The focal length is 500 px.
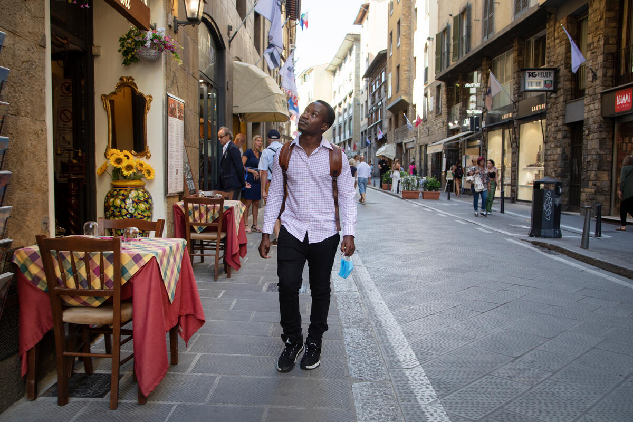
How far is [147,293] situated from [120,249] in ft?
1.08

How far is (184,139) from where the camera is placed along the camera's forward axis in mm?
7762

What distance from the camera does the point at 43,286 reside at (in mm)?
2885

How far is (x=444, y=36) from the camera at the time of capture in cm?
2734

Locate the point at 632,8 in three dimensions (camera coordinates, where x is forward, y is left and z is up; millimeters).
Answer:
(12891, -8069, 5184)

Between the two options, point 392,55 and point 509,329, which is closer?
point 509,329

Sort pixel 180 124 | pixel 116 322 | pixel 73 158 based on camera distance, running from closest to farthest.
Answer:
pixel 116 322
pixel 73 158
pixel 180 124

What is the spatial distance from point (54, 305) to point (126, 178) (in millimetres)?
3689

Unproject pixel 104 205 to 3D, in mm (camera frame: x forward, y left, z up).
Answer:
(6234, 2625, 68)

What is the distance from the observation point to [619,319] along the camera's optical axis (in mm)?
4602

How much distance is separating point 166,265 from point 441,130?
89.5ft

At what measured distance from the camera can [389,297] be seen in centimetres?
527

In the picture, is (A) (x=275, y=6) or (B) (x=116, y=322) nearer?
(B) (x=116, y=322)

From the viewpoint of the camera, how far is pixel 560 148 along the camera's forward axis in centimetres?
1587

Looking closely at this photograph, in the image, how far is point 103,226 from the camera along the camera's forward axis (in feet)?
12.3

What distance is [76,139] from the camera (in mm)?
5988

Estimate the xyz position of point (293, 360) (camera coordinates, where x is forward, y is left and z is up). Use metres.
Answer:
(3.33, 0.15, -0.99)

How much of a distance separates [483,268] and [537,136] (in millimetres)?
13096

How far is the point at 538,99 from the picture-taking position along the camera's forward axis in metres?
17.5

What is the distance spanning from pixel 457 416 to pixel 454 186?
914 inches

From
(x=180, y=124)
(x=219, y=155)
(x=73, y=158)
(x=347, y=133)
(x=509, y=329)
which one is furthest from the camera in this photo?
(x=347, y=133)

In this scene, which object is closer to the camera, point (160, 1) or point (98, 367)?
point (98, 367)

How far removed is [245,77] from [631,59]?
9.73 metres
